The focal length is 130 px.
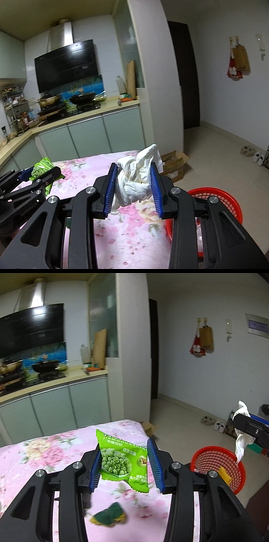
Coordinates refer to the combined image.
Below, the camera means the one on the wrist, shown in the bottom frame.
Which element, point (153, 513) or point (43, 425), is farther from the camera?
point (43, 425)

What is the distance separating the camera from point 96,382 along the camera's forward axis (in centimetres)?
115.7

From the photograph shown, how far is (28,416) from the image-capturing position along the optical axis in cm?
82.7

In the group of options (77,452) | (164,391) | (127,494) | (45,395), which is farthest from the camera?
(164,391)

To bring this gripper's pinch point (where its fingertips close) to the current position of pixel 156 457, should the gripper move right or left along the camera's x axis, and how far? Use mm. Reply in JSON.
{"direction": "right", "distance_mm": 26}

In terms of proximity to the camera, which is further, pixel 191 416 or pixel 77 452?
pixel 191 416

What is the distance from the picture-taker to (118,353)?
94.9cm

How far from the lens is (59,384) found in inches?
37.59

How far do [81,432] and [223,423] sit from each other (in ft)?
6.105

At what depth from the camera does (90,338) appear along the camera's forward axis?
1.382 meters

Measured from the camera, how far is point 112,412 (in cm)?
131.7

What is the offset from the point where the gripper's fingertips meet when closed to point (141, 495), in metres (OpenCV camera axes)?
(0.028, 0.152, 0.102)

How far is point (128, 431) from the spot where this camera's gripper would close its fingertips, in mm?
328

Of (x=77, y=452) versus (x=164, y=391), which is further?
(x=164, y=391)

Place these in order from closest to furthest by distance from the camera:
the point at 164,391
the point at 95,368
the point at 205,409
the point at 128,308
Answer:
the point at 128,308 → the point at 95,368 → the point at 205,409 → the point at 164,391

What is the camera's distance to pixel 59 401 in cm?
98.5

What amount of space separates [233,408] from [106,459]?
2038 millimetres

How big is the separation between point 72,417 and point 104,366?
0.582 metres

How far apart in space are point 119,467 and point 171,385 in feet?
7.969

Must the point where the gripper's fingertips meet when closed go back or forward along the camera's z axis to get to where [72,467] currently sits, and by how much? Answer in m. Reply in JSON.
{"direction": "back", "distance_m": 0.064}

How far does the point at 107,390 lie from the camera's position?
1.256 m

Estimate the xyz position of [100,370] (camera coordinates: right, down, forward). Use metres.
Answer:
(-0.321, -0.355, 1.153)

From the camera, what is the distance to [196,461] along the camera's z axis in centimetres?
36.3

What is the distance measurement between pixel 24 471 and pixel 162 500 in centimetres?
37.8

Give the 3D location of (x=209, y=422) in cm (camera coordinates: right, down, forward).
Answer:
(110.9, 21.3, 164.5)

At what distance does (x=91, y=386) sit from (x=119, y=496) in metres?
1.059

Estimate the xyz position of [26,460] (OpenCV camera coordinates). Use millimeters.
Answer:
(-334, 166, 264)
